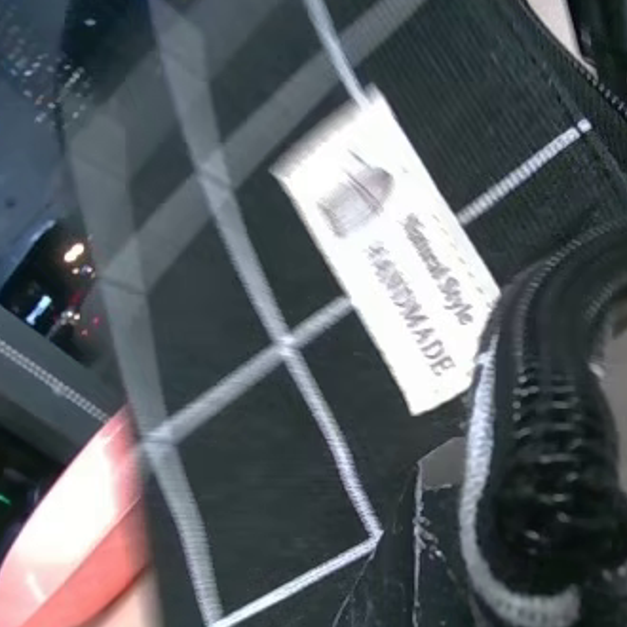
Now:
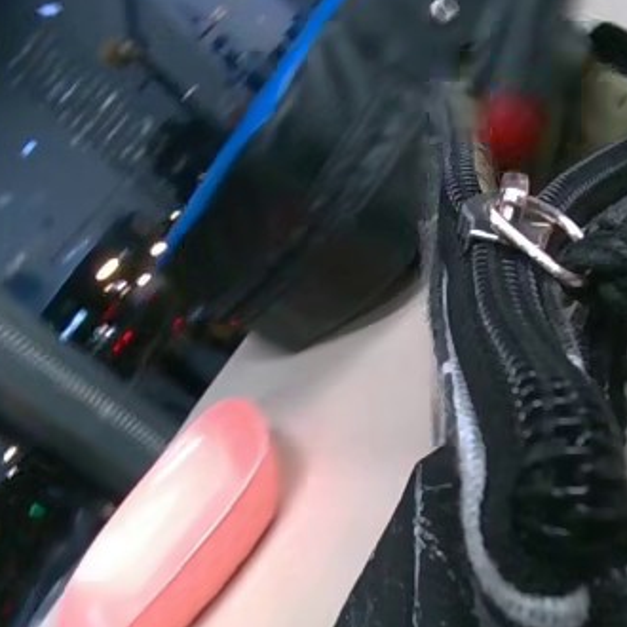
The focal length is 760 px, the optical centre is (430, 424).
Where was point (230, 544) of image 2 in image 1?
hidden
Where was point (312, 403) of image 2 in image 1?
hidden
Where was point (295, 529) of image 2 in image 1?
hidden
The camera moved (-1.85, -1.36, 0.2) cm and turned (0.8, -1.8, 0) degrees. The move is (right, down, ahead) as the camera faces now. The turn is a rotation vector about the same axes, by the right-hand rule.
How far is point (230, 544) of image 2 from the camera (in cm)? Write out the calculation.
Match in image 1: hidden, so can't triangulate
Depth by eye ≈ 34.3 cm
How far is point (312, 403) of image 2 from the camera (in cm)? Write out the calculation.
Match in image 1: hidden, so can't triangulate
Depth by eye ≈ 44.5 cm
